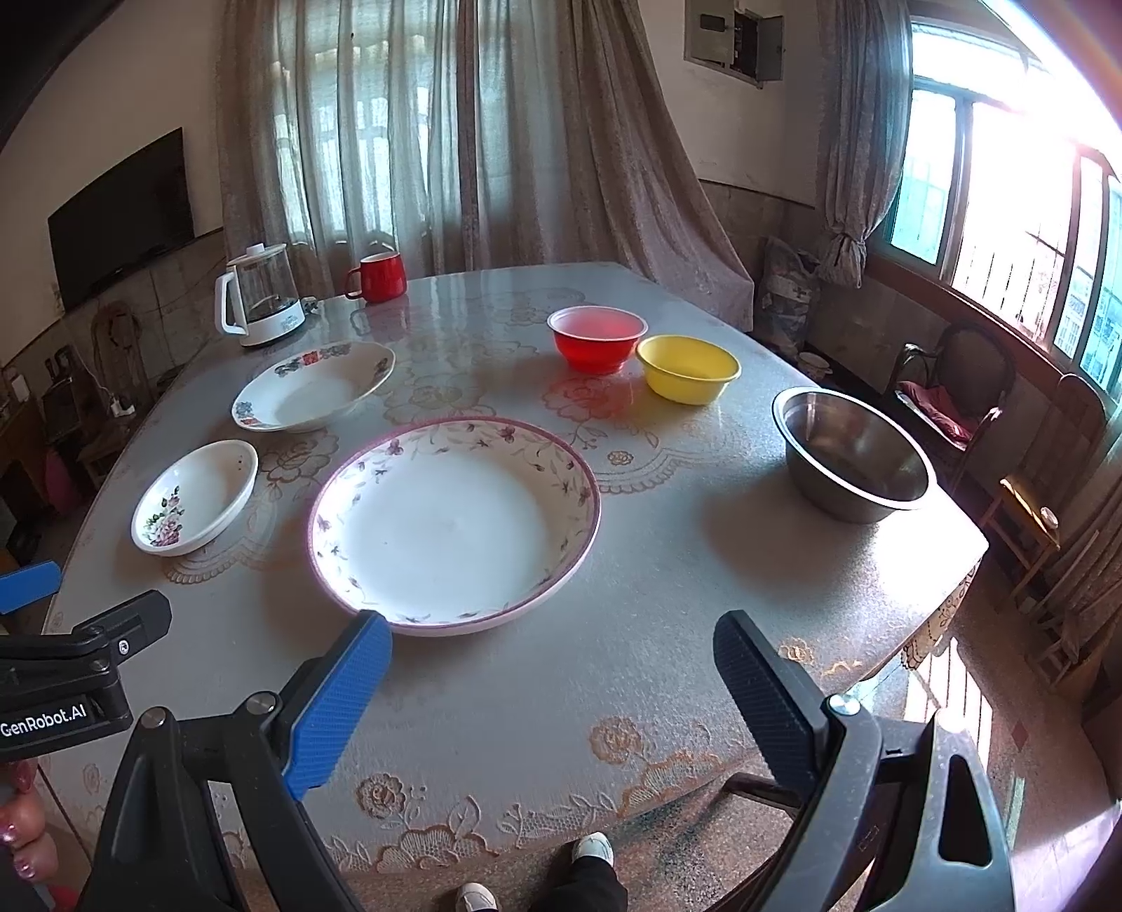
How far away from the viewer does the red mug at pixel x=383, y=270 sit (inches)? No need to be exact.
Approximately 27 inches.

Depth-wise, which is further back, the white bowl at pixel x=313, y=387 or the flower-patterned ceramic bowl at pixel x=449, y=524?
The white bowl.

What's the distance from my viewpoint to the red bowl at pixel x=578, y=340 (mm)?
Approximately 445 millimeters.

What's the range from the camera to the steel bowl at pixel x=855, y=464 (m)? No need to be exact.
Approximately 0.35 meters.

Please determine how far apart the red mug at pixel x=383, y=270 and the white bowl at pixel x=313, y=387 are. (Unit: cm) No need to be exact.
Approximately 36 centimeters.

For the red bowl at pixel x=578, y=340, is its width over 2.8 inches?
Yes.

